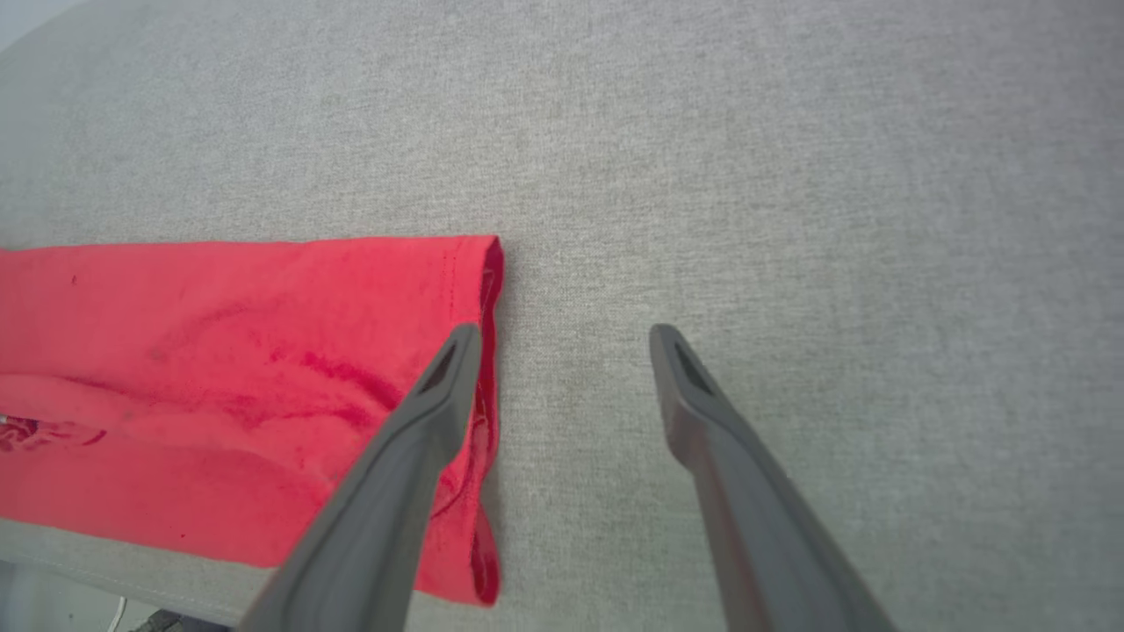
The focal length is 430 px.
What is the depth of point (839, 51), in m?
0.161
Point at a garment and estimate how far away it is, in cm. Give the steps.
Location: (220, 351)
Edges: (252, 243), (252, 565)
Size in the image = 565 - 243 = 322 px
Physical size ≈ 13.7 cm
Depth = focal length * physical size / size in the image = 430 * 13.7 / 322 = 18.3 cm
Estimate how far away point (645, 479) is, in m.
0.145
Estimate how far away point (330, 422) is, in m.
0.163
